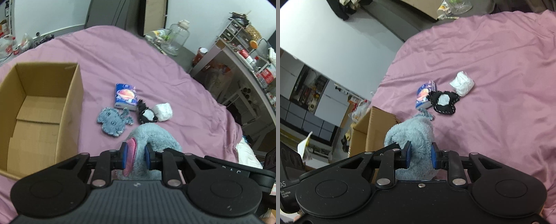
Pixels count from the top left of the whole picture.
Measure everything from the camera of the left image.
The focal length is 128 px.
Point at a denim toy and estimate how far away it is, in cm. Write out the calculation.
Position in the image: (113, 121)
Edge pixels: (104, 108), (124, 130)
Size in pixels = sqrt((124 - 104)^2 + (130 - 108)^2) = 30 px
Physical size ≈ 6.1 cm
Distance from the camera = focal length * physical size / size in pixels = 128 * 6.1 / 30 = 26.0 cm
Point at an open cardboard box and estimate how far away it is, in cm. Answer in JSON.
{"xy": [72, 110], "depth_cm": 17.4}
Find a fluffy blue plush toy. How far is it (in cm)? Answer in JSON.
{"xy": [153, 136], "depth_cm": 14.4}
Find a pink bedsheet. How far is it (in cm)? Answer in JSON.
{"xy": [181, 96], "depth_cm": 39.7}
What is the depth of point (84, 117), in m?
0.244
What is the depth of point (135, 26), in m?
0.633
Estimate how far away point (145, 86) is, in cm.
36.0
